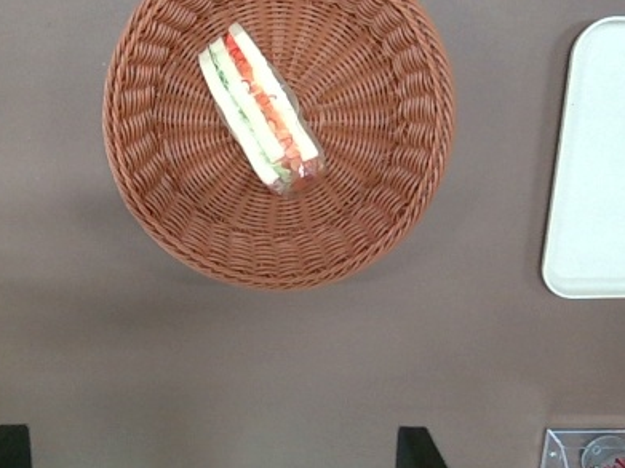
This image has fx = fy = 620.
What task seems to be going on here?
The robot seems to be picking up or placing packaged food.

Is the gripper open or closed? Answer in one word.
Open

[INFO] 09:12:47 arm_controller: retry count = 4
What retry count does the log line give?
The log line gives a retry count of 4.

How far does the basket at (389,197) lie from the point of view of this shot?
Maybe 566 mm.

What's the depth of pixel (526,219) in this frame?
Close to 618 mm.

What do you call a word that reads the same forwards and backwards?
A palindrome

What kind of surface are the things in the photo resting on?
A plain grey tabletop

